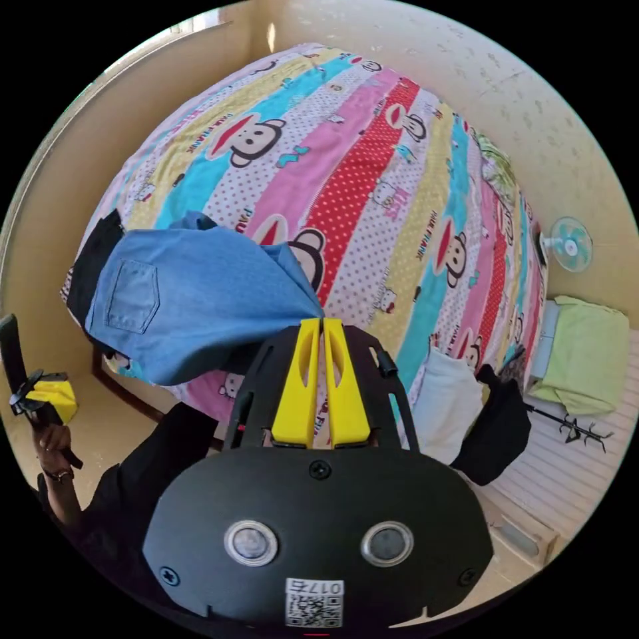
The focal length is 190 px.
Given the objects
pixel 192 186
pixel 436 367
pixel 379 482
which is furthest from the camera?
pixel 436 367

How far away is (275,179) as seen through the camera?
34.8 cm

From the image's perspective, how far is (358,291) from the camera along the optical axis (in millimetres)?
408

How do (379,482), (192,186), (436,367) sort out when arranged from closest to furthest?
(379,482) → (192,186) → (436,367)

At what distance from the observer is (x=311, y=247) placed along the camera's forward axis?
381mm

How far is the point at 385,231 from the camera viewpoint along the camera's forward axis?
403 mm

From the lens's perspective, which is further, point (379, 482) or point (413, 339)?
point (413, 339)

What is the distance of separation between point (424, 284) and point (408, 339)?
0.512 feet

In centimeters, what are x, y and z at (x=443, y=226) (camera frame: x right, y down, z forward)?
(38.5, -30.4, 43.7)

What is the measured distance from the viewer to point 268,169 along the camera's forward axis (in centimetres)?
34.0

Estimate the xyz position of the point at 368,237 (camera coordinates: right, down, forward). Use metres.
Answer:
(0.122, -0.210, 0.396)

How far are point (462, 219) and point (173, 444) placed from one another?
3.872ft

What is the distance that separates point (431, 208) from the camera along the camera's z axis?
420mm

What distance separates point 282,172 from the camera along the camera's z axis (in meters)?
0.346

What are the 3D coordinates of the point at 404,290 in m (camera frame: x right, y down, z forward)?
(0.223, -0.093, 0.435)

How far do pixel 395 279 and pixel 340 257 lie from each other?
149 millimetres

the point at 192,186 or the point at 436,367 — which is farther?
the point at 436,367

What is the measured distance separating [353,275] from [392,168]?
351mm

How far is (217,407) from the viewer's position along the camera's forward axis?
0.383 m

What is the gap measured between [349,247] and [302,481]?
42.2 cm

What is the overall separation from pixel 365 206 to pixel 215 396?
0.572 m

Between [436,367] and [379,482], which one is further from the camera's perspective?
[436,367]

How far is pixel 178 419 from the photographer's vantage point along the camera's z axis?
0.516 meters
